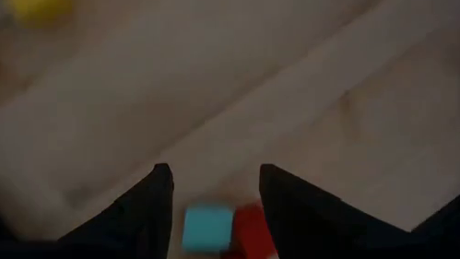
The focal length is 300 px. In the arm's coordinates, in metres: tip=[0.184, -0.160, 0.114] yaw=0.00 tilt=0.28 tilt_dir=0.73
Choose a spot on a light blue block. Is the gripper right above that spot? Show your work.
Light blue block: at (209, 218)
Where the gripper would land: (173, 124)
Offset right in the picture: about 0.023 m
Offset up in the picture: about -0.068 m
Picture right, in the arm's axes = (cos(yaw), sin(yaw)) = (cos(0.00), sin(0.00)) = (1.000, 0.000)
Picture up, in the arm's axes = (-sin(yaw), cos(yaw)) = (0.000, 1.000)
Move = offset right * picture right + offset up * picture up = 0.023 * (1.000, 0.000) + (-0.068) * (0.000, 1.000) = (0.023, -0.068) m
Goal = tip + move = (0.184, -0.160) + (0.023, -0.068) = (0.207, -0.228) m
Length of the move = sqrt(0.023^2 + (-0.068)^2) = 0.072 m
Lined up (within 0.02 m)? 0.072 >= 0.02, so no
